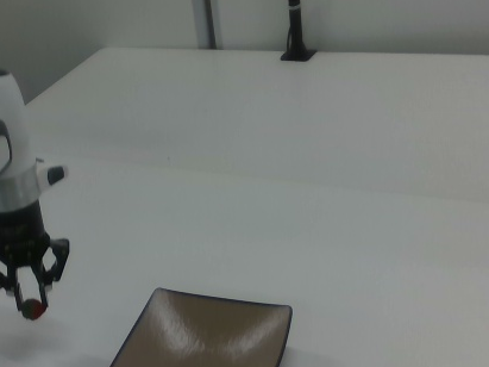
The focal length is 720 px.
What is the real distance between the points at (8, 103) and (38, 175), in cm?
11.4
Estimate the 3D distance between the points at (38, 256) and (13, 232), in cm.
6.7
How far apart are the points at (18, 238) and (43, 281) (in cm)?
9.4
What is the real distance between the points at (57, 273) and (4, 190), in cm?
16.5
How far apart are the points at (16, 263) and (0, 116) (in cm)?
23.4
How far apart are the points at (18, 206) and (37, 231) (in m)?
0.058
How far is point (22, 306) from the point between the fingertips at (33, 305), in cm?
1.8
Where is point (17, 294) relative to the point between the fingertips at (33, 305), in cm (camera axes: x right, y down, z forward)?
-2.0, -1.9, -2.5
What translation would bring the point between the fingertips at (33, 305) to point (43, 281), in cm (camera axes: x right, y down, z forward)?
1.9, -3.8, -3.3
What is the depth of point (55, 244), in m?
1.008
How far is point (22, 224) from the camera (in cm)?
95.5
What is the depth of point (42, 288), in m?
1.033
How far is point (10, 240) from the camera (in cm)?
96.1
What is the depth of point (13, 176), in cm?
91.5
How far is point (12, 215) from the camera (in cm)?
95.0
